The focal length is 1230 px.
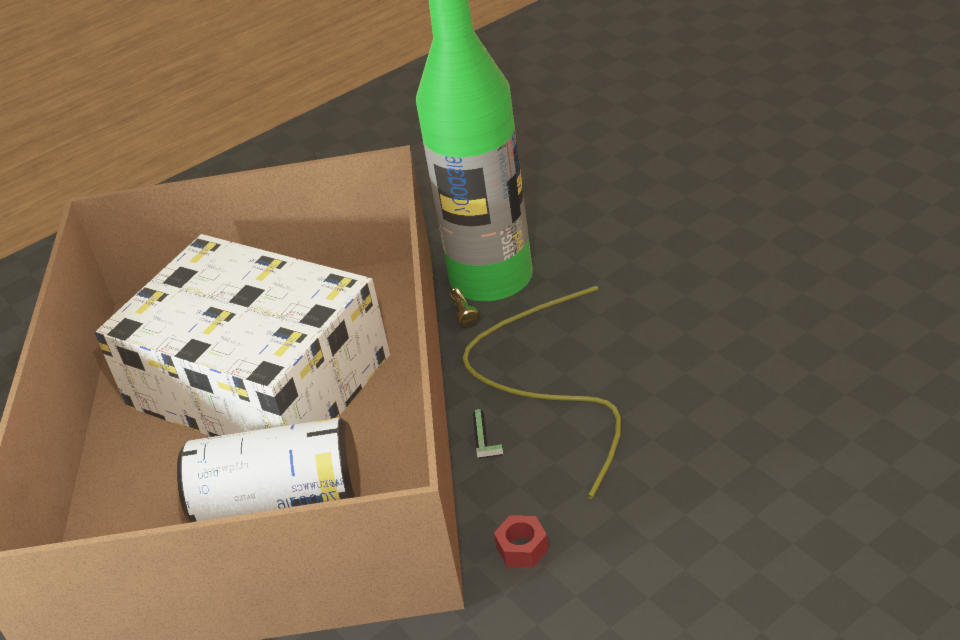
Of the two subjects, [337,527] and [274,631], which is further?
[274,631]

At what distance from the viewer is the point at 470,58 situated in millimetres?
949

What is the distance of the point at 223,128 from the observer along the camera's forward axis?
2896 millimetres

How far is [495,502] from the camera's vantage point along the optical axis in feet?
2.963

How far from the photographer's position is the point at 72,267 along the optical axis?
1039 mm

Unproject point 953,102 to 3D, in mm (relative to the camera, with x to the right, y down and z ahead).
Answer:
(469, -215, 1222)

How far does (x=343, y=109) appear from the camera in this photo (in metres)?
1.363

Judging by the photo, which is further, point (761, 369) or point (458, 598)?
point (761, 369)

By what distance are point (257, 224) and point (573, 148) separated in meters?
0.340

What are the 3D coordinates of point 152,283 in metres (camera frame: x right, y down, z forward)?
(-0.269, -0.030, 1.014)

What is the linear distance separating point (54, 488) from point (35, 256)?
372 mm

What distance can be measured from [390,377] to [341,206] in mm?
173

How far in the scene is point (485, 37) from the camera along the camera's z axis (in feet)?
4.753

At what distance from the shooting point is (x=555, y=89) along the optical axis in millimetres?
1338

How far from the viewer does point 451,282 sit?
109.3cm

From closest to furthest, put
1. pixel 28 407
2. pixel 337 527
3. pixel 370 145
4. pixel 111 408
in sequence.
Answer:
pixel 337 527
pixel 28 407
pixel 111 408
pixel 370 145

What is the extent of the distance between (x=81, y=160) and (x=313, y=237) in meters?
1.943
